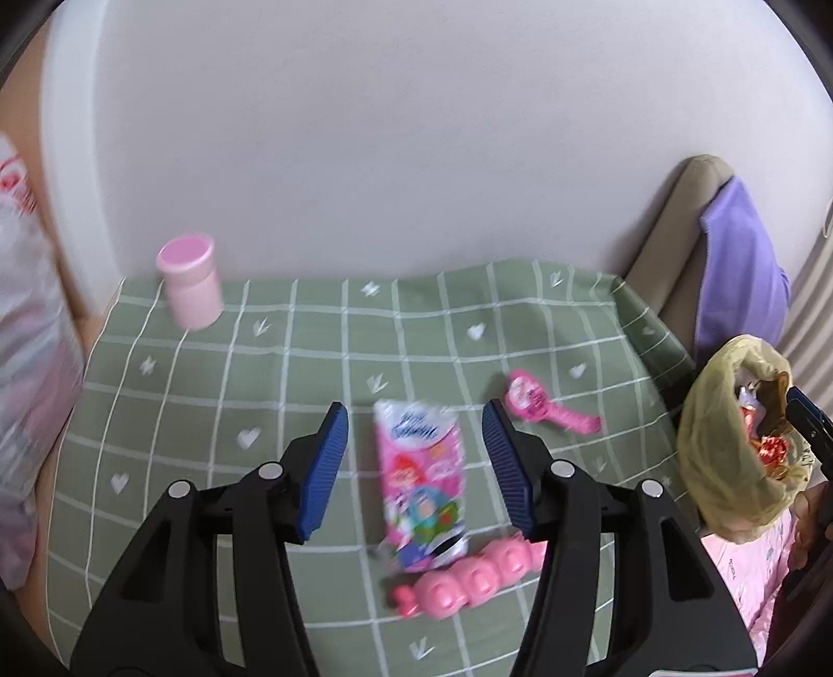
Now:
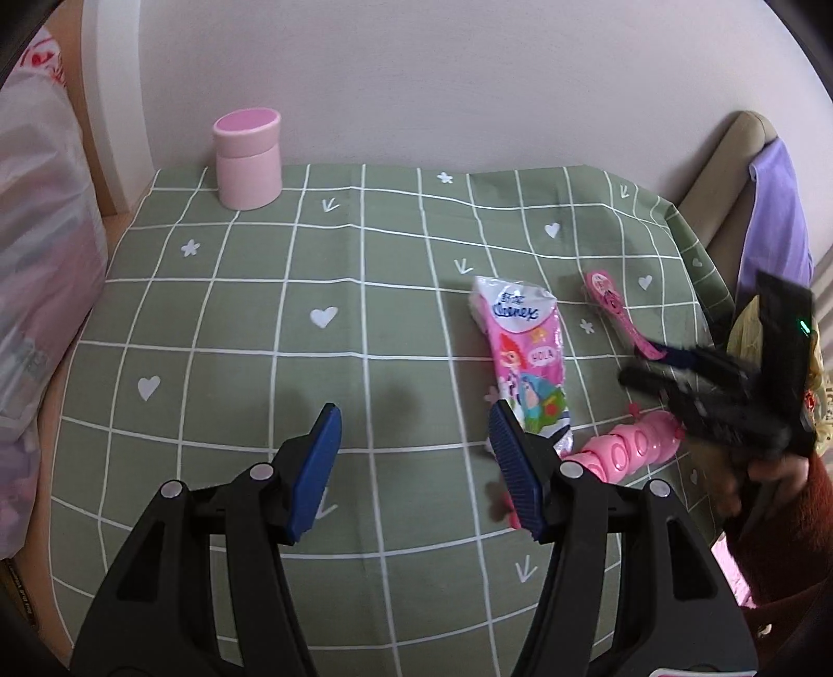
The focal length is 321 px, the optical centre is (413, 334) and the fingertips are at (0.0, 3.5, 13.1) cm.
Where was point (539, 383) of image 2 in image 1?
[437, 495]
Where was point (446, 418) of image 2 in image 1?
[347, 525]
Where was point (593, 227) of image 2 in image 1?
[519, 324]
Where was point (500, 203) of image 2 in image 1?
[424, 308]
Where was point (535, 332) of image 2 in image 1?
[436, 448]
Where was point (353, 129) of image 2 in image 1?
[286, 245]
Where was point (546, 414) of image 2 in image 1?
[441, 523]
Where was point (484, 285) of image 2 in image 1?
[381, 411]
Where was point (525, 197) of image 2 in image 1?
[450, 300]
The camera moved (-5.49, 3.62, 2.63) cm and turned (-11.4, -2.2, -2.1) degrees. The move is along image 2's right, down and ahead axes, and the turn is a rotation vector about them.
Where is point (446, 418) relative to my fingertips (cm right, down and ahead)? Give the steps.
Match in image 1: (347, 525)
Lens distortion: too large to triangulate
Depth by eye ≈ 16.4 cm
Right of the camera ≈ 1.8 cm
Down from the camera ≈ 4.4 cm
From the fingertips = (right, down, depth) - fingertips = (1.8, 4.4, 16.4) - (0.0, 3.5, 13.1) = (1.8, 0.9, 3.3) cm
Is that point where the fingertips would close? no
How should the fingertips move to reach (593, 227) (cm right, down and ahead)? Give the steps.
Match in image 1: (519, 324)
Lens distortion: too large to triangulate
Depth by eye ≈ 24.5 cm
Right of the camera ≈ 16.3 cm
Down from the camera ≈ -9.6 cm
From the fingertips = (right, down, depth) - fingertips = (16.3, -9.6, 24.5) - (0.0, 3.5, 13.1) = (16.3, -13.1, 11.4) cm
Is that point where the fingertips would close? no
